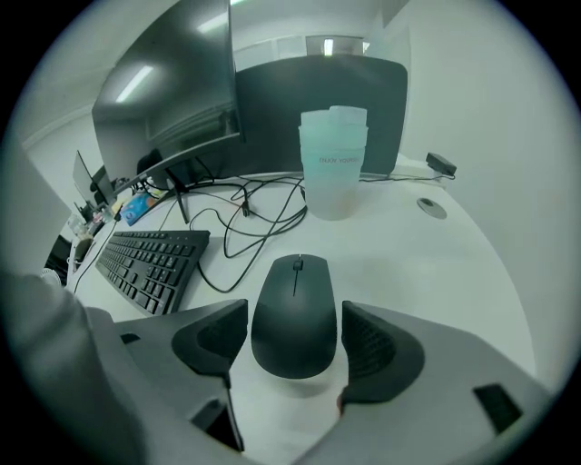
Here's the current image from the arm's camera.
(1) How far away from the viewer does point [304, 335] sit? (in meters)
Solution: Looks like 0.082 meters.
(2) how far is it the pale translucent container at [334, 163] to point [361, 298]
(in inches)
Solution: That's roughly 5.8 inches.
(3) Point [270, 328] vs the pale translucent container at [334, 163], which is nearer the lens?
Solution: point [270, 328]
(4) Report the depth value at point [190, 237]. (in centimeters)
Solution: I'd estimate 16.6 centimeters.
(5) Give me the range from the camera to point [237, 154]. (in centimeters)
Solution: That's 28.8 centimeters.
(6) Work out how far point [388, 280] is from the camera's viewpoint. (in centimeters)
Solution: About 12.6 centimeters from the camera.
